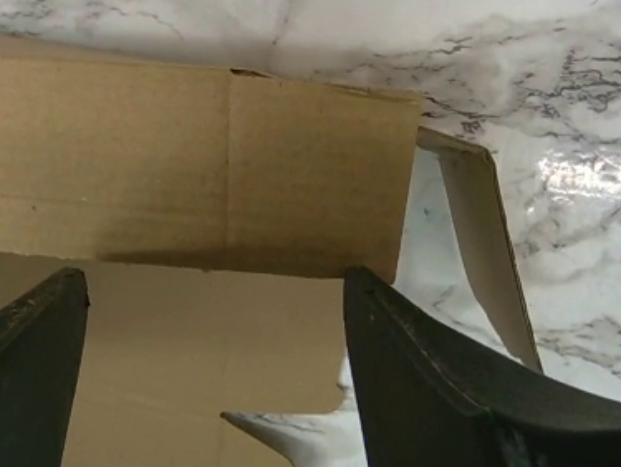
> distance from camera to the point at x=143, y=5?
221 mm.
> How far off is the point at x=375, y=394 from whoever took this picture?
121 mm.
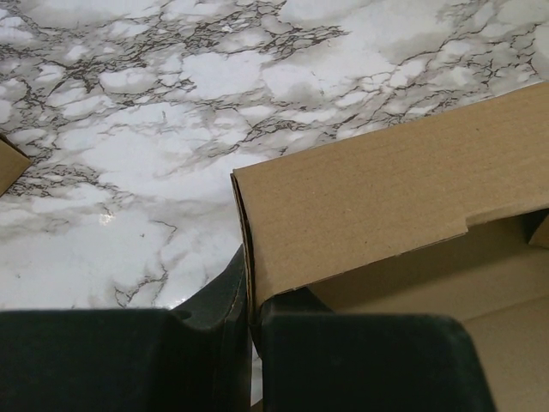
> distance from camera to the point at x=509, y=118?
103 mm.
> How far off is the point at x=334, y=393 from whoever took this picture?
29 mm.
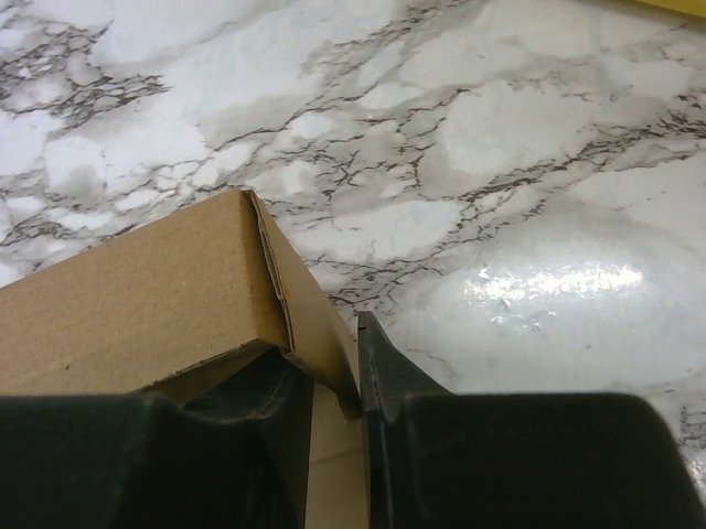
> distance from camera to the point at x=489, y=268?
183 mm.
> How far off is the point at x=650, y=268 from whoever took this picture?
172 mm.
